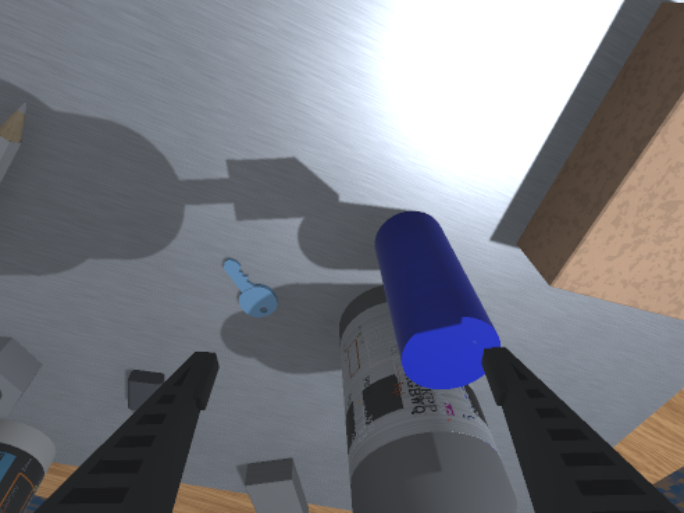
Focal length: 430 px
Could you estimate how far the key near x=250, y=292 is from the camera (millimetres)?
About 223 millimetres.

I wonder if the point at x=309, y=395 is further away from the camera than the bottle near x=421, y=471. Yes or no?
yes

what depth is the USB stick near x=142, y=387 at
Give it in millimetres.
Close to 246 millimetres.

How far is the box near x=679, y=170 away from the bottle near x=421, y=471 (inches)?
5.7 inches

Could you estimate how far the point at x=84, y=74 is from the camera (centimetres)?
Somewhere near 17.0 centimetres.

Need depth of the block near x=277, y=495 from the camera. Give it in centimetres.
It's about 29.6 centimetres away.

